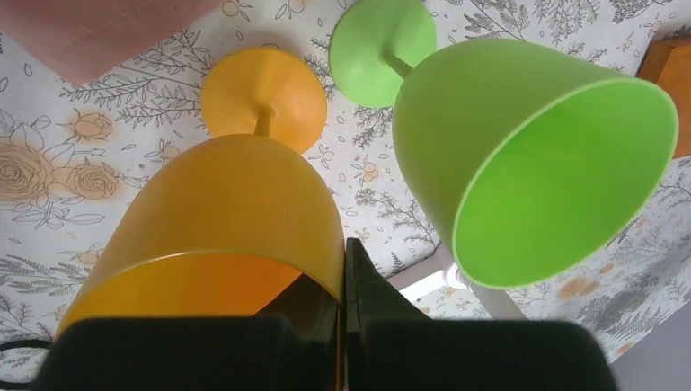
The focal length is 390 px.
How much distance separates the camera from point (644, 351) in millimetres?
802

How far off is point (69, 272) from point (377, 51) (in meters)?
0.268

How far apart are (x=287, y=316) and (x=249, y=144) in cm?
6.6

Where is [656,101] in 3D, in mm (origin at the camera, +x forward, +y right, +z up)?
(112, 92, 28)

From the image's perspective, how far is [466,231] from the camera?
0.158m

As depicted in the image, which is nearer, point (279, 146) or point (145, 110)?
point (279, 146)

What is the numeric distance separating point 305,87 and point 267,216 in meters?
0.145

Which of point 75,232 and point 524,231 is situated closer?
point 524,231

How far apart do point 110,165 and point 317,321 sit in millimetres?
228

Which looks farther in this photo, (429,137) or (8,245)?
(8,245)

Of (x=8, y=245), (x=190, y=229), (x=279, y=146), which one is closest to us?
(x=190, y=229)

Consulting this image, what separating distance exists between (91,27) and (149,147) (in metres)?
0.079

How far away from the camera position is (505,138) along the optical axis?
10.1cm

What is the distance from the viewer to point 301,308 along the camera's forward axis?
80 millimetres

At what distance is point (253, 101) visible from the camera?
223 millimetres

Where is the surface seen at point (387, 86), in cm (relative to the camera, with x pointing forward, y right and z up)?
(26.4, 2.9, 7.4)

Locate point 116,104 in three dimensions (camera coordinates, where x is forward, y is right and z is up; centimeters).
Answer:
(22.3, -13.3, 5.3)

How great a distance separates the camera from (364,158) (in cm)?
29.7

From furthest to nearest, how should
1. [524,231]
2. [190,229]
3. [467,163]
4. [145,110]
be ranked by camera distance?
[145,110] → [524,231] → [467,163] → [190,229]

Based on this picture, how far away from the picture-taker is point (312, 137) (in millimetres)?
240

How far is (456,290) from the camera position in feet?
1.460

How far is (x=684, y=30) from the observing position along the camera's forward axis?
316mm

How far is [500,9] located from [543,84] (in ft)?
0.612
